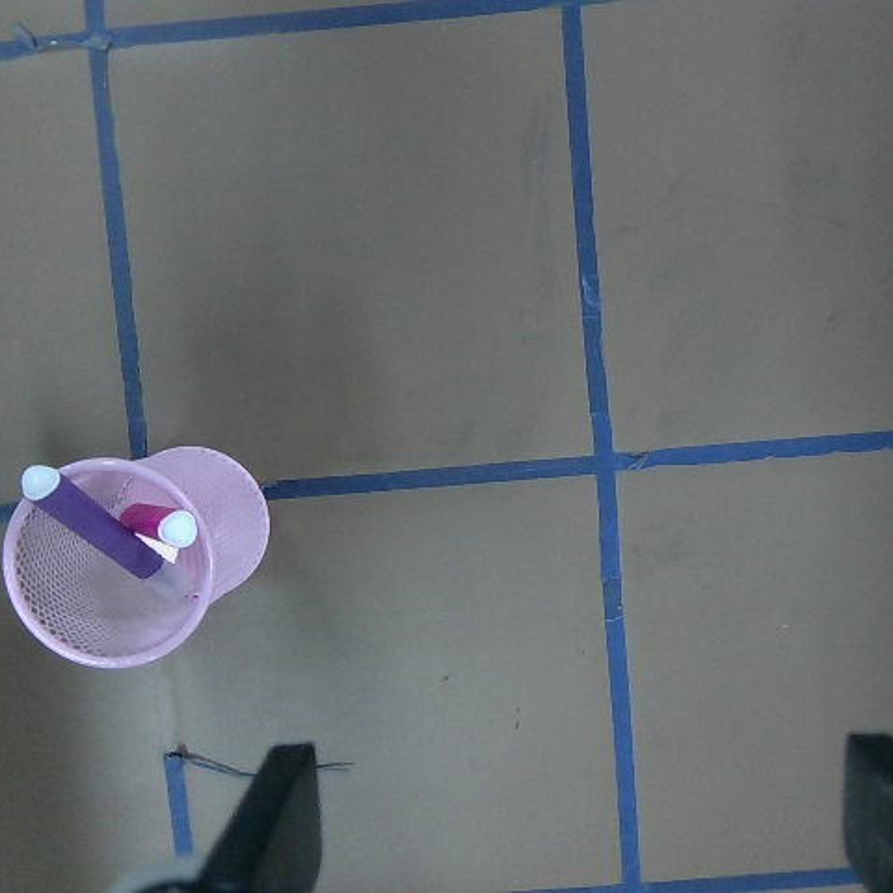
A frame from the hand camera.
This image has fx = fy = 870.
> How far left or right of the fingertips is the pink pen at (170, 525) (mm)? A rough figure will do. Answer in JSON. Use signs: + is right.
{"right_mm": -153}
> For the gripper to line up with the pink pen at (170, 525), what vertical move in the gripper's own frame is needed (mm)? A rough figure will do. Answer in JSON. Positive means up.
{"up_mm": 4}
> if the hand moves 270 mm straight ahead, does it still fall short of the pink pen at (170, 525)
Answer in JSON.
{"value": false}
